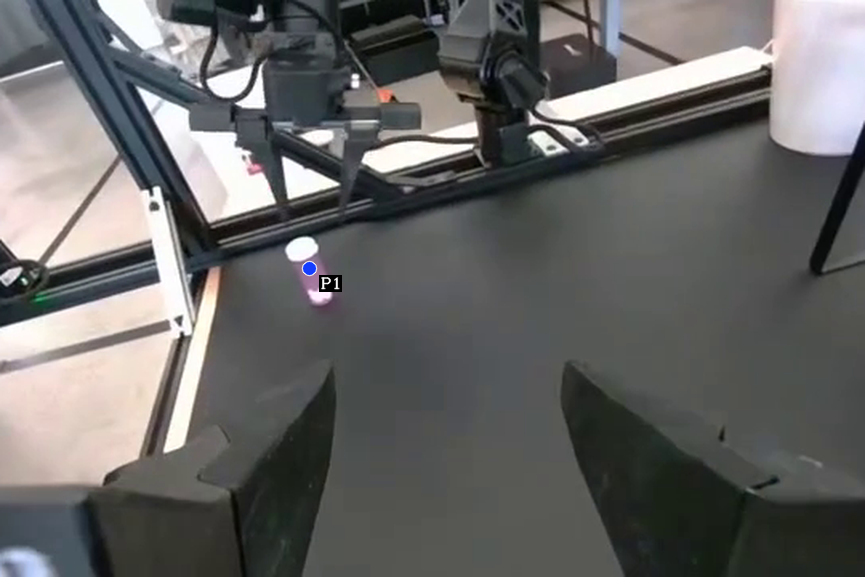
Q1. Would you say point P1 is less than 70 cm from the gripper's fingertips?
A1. yes

